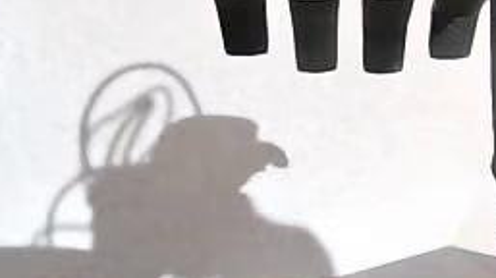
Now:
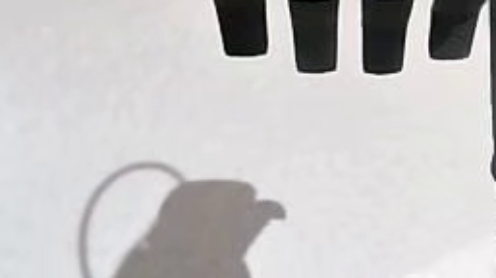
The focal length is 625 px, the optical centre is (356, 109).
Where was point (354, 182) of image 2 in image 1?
[337, 108]
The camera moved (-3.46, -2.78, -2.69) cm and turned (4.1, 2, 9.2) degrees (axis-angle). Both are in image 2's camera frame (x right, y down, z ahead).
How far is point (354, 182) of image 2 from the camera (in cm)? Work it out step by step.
Same point in image 1: (337, 108)
Lens distortion: small
With the camera's turn undone = (337, 108) rotated by (-4.1, -2, -9.2) degrees = (319, 157)
Parallax in x = 319 - 354 = -35 px
Pixels from centre = 319 - 356 = -37 px
Depth = (focal length * move right - pixels from centre * move ahead) / parallax = (625 * (-3.46) - (-37) * (-2.69)) / (-35) = (-2162.5 - 99.53) / (-35) = -2262.03 / (-35) = 64.6 cm
